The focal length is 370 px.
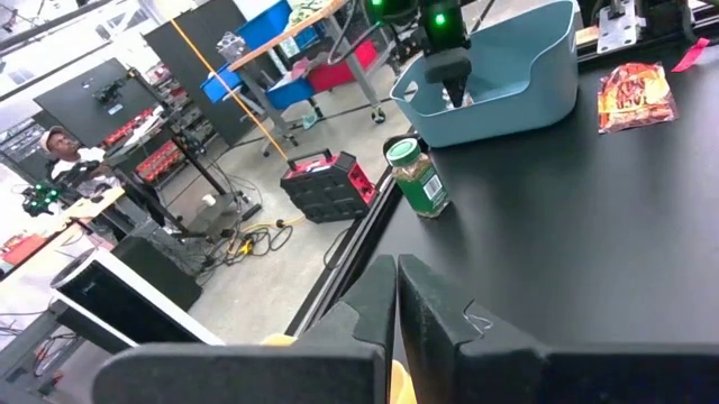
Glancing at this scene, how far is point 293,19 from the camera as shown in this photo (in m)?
2.97

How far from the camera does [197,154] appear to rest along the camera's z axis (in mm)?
3497

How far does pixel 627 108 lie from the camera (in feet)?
1.53

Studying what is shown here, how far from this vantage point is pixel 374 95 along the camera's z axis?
3.28 meters

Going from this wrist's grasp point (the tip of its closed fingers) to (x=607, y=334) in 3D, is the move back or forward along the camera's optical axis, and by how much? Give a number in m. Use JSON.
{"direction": "forward", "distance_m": 0.175}

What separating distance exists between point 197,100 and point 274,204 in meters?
2.38

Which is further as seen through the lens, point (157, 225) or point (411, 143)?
point (157, 225)

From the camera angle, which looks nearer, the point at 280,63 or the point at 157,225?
the point at 157,225

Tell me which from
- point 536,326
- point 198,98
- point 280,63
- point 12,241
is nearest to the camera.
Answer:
point 536,326

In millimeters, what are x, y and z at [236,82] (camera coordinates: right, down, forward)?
(-1282, -1250, 3683)

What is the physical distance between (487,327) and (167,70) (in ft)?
17.46

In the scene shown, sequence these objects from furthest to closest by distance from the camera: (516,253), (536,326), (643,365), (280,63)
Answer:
(280,63) > (516,253) > (536,326) > (643,365)

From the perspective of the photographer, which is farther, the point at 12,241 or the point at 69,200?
the point at 69,200

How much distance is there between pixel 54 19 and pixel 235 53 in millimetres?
2121

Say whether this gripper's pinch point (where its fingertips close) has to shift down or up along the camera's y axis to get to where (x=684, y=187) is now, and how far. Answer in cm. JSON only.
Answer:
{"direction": "up", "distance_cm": 3.6}

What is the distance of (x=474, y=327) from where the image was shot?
0.06 m

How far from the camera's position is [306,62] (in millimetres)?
3548

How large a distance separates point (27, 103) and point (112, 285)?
3.60m

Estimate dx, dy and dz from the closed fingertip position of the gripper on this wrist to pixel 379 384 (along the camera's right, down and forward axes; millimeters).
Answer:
(-8, -1, -72)

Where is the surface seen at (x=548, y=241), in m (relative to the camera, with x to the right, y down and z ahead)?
(0.196, 0.038, 0.382)

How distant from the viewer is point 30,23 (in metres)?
3.68

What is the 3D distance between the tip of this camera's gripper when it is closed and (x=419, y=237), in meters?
0.39

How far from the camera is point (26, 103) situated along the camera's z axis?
135.11 inches

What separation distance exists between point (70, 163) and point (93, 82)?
64.9cm

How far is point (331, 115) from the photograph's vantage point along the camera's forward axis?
13.584ft

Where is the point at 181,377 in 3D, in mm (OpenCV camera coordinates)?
(-18, 17, 36)

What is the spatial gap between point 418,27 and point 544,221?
31.9 cm
